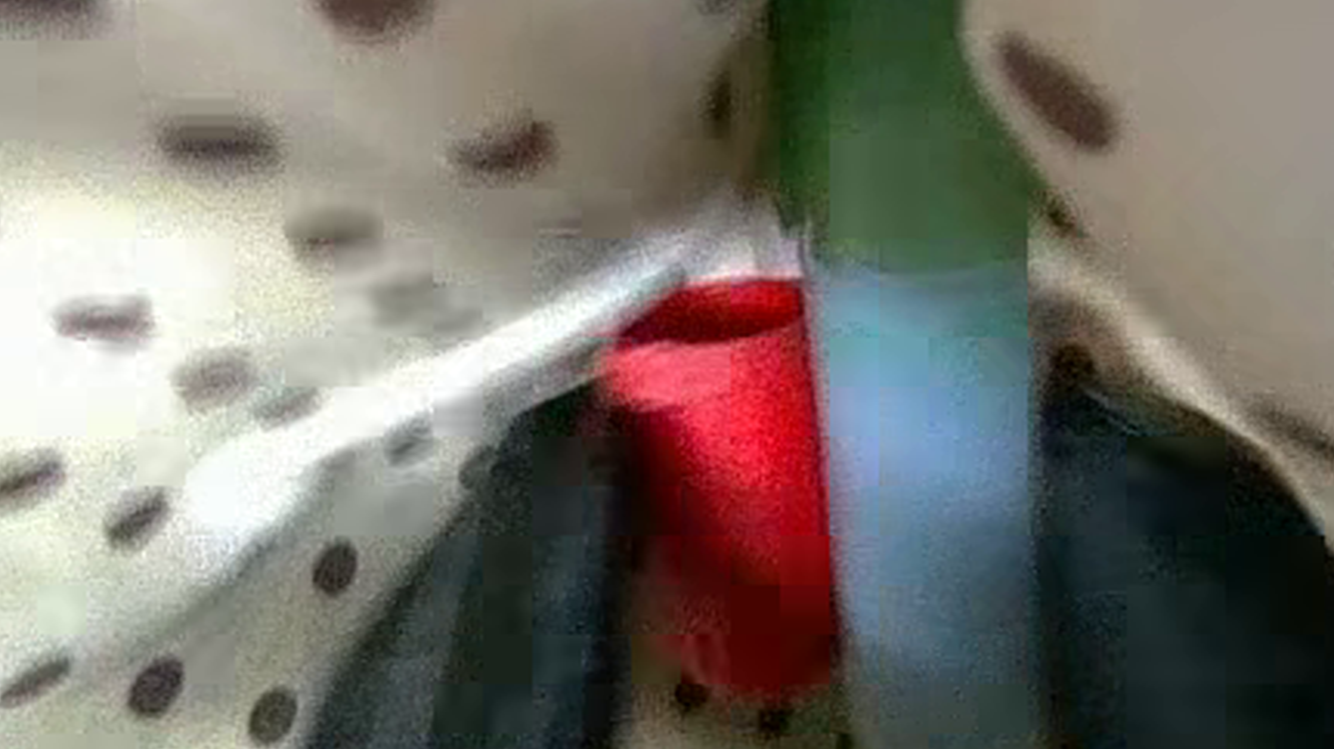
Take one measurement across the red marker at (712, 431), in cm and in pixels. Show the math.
Real size ≈ 3.3 cm
Opposite edges: (694, 285), (746, 696)
Apparent size = √((746 − 694)² + (696 − 285)²) = 414 px
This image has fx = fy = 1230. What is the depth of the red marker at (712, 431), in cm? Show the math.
Distance = focal length × real size ÷ apparent size = 1230 × 3.3 ÷ 414 = 9.8 cm
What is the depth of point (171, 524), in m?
0.09
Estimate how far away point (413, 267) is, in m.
0.08
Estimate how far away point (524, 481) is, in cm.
8.4
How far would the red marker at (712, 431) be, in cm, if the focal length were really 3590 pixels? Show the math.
Distance = focal length × real size ÷ apparent size = 3590 × 3.3 ÷ 414 = 28.6 cm
